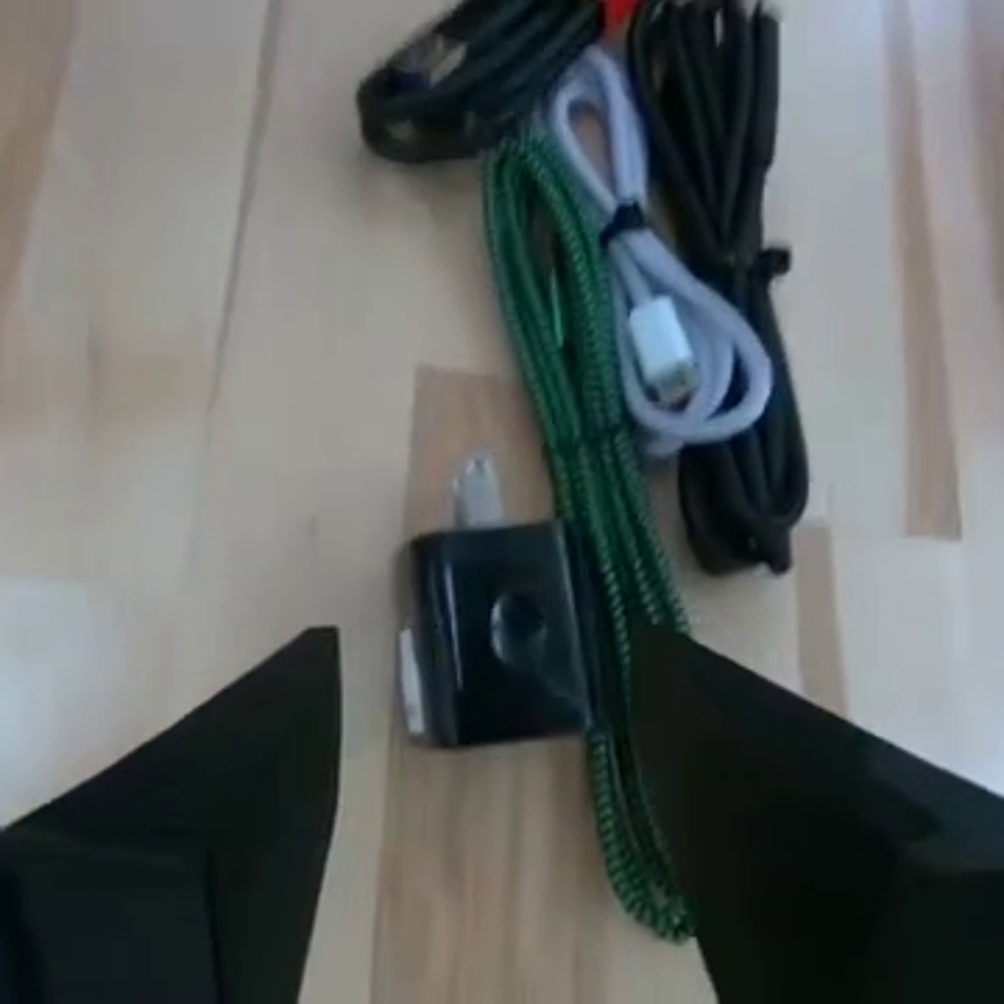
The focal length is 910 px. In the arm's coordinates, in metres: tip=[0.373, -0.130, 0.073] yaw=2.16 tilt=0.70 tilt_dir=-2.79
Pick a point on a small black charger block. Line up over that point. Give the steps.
Small black charger block: at (497, 640)
Going straight down, the gripper lands at: (405, 720)
Error right in the image ≈ 0.014 m
Error up in the image ≈ 0.012 m
Image right, in the arm's axes = (cos(yaw), sin(yaw)) = (cos(2.16), sin(2.16)) = (-0.556, 0.831)
Image up, in the arm's axes = (-sin(yaw), cos(yaw)) = (-0.831, -0.556)
Move = error right × image right + error up × image up = 0.014 × (-0.556, 0.831) + 0.012 × (-0.831, -0.556) = (-0.018, 0.005) m
New position = tip + move = (0.373, -0.130) + (-0.018, 0.005) = (0.355, -0.125) m
Length of the move = √((-0.018)² + 0.005²) = 0.019 m
Lined up to begin with (within 0.02 m)? 0.019 < 0.02, so yes
